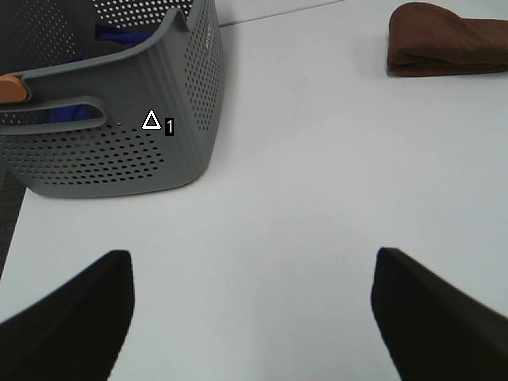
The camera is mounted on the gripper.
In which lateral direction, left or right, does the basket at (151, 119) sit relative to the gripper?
Easy: left.
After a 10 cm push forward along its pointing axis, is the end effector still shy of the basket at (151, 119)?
Yes
